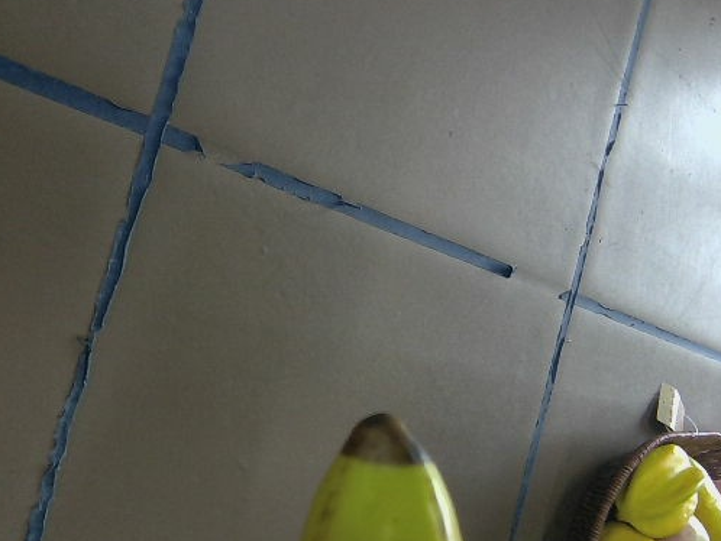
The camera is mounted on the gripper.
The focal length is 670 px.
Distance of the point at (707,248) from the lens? Its depth is about 746 millimetres.
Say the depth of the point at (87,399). Close to 325 millimetres.
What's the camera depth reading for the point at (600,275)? I'd say 612 millimetres.
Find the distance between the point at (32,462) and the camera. The camera is 312 millimetres from the point at (32,462).
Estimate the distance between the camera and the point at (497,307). Depth: 523 millimetres.
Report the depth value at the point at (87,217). About 313 millimetres.
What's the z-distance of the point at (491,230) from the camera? I'd say 506 millimetres.
